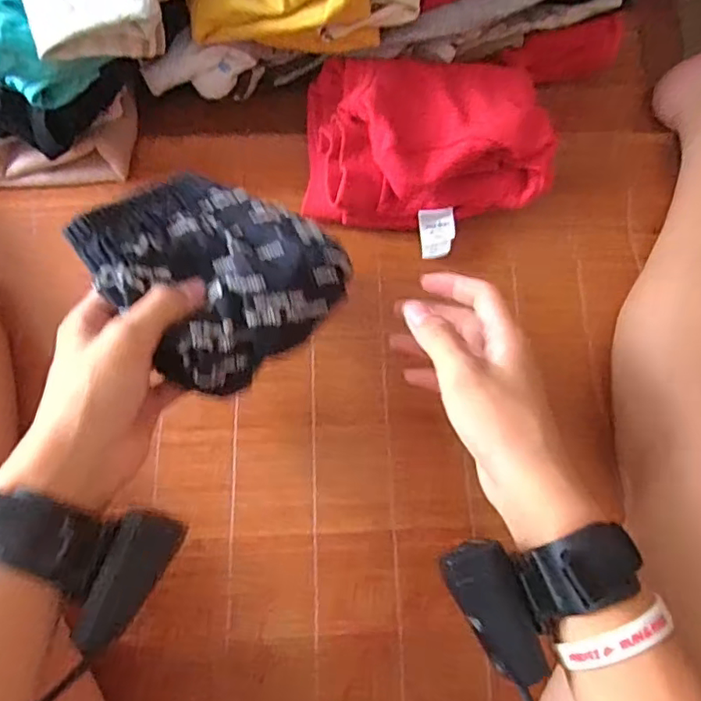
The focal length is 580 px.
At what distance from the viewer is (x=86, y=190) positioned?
530 millimetres

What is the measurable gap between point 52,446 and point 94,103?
1.068ft

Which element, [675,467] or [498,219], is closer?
[675,467]

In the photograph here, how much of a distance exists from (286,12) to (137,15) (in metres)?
0.105

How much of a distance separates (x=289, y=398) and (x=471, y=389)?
19.4 centimetres

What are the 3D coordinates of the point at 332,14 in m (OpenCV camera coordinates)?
(-0.013, -0.243, 0.419)

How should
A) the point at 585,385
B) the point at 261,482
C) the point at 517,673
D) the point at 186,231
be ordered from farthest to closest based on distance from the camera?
the point at 585,385 > the point at 261,482 > the point at 186,231 > the point at 517,673

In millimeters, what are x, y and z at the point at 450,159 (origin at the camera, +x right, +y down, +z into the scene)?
(81, -155, 470)

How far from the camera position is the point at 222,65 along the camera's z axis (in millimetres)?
491

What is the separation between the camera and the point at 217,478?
1.451 ft

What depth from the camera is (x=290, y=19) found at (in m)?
0.432

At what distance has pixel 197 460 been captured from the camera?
1.462ft

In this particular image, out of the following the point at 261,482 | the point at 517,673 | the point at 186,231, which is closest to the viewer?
the point at 517,673

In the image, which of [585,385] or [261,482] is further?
[585,385]

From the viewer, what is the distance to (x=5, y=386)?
41.9 centimetres

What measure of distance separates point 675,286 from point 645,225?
0.134 m

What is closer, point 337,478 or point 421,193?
point 337,478

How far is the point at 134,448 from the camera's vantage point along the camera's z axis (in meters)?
0.339

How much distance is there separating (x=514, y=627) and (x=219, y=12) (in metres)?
0.456

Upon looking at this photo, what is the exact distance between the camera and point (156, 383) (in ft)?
1.295

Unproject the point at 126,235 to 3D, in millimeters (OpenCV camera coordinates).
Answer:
(-135, -69, 349)

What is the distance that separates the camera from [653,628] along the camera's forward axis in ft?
0.888

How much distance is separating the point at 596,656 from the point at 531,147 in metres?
0.378
